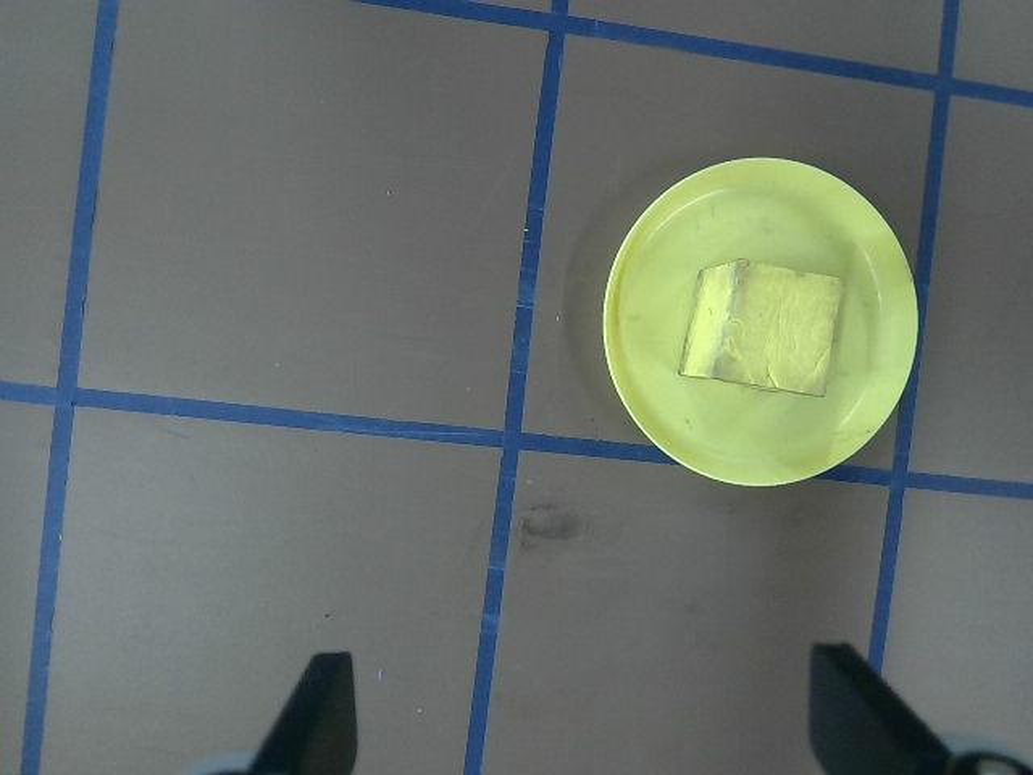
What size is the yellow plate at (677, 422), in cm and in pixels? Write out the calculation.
True size ≈ 18.4 cm
Edges: (761, 159), (761, 485)
Apparent size = 485 − 159 = 326 px
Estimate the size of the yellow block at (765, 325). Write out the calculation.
True size ≈ 7.4 cm
Edges: (693, 314), (834, 337)
Apparent size = √((834 − 693)² + (337 − 314)²) = 143 px
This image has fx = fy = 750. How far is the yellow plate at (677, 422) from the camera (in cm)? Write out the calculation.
Depth = focal length × true size / apparent size = 750 × 18.4 / 326 = 42.3 cm
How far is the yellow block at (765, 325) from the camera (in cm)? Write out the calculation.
Depth = focal length × true size / apparent size = 750 × 7.4 / 143 = 38.8 cm
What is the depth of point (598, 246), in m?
0.428
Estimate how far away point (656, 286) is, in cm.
42.9
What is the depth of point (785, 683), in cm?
44.9
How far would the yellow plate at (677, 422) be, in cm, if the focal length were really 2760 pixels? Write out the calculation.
Depth = focal length × true size / apparent size = 2760 × 18.4 / 326 = 155.8 cm
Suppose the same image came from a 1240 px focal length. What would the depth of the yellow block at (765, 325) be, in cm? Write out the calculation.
Depth = focal length × true size / apparent size = 1240 × 7.4 / 143 = 64.2 cm
